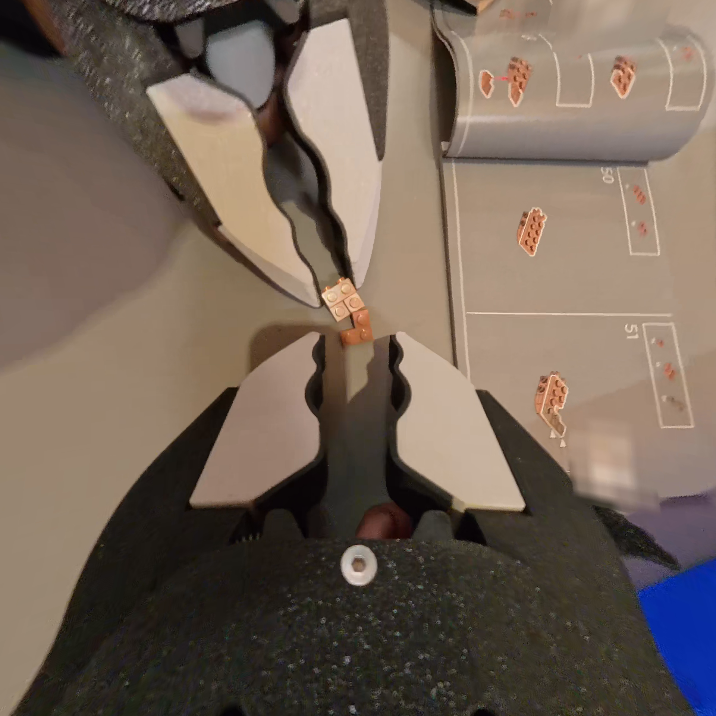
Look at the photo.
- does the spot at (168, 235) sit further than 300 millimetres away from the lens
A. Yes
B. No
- B
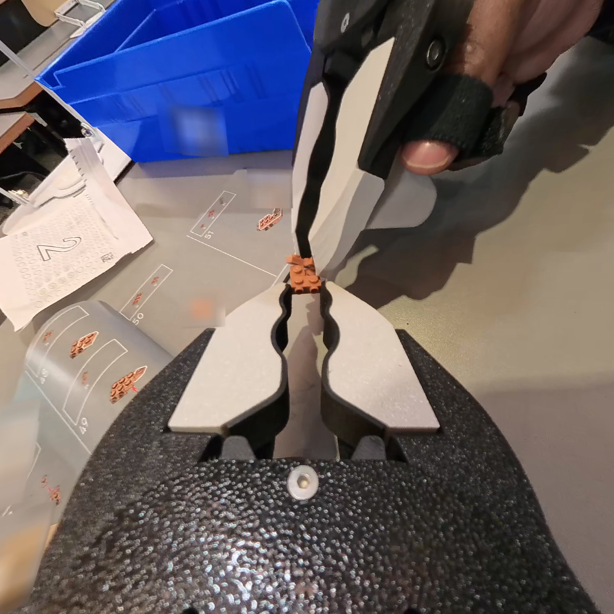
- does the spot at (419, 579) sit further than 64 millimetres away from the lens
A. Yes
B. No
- B
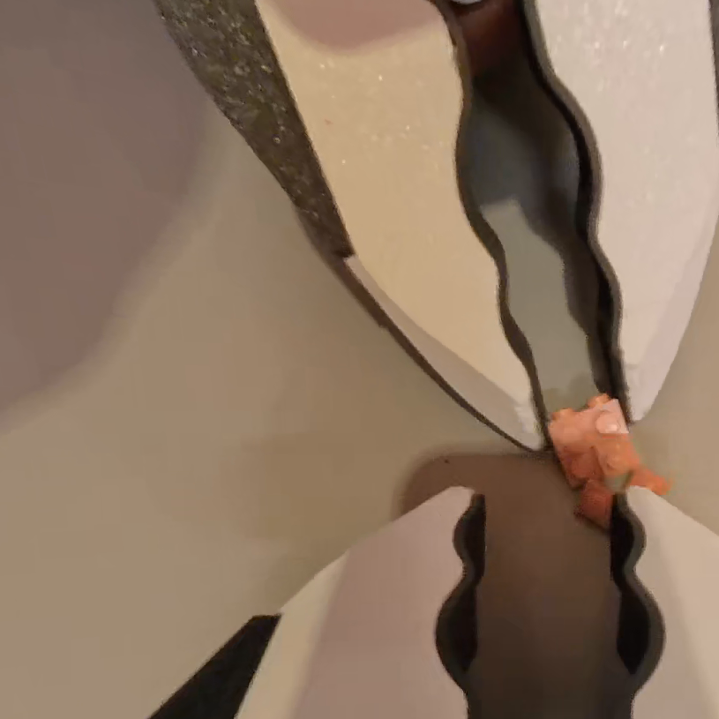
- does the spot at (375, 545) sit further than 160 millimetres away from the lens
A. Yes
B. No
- B
